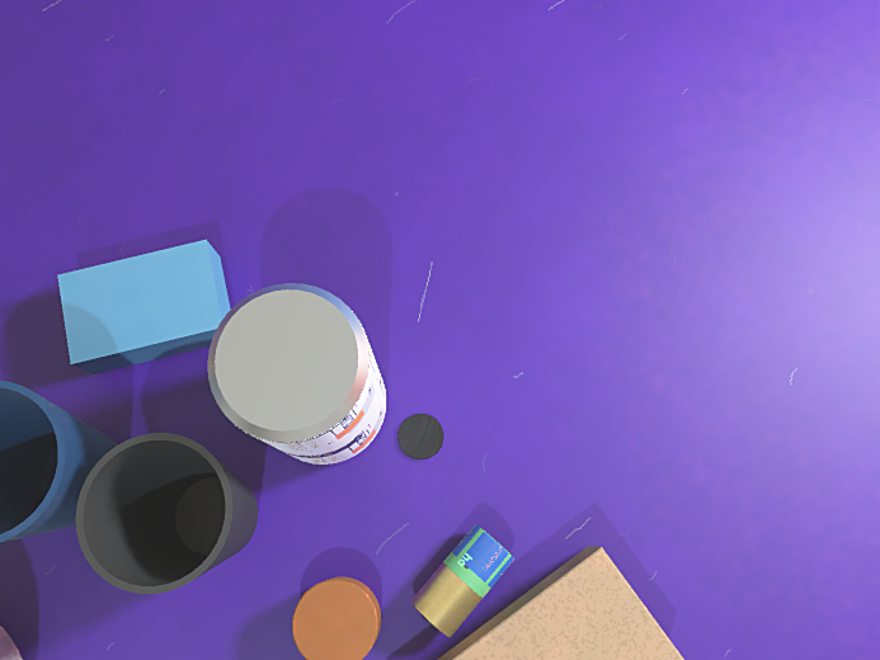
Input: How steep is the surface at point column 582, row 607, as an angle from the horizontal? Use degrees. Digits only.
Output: 0
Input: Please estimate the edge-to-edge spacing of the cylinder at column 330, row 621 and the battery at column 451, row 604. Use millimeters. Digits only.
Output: 17
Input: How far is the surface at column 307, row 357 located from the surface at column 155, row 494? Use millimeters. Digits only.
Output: 133
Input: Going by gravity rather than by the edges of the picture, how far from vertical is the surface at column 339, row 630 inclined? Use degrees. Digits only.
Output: 90
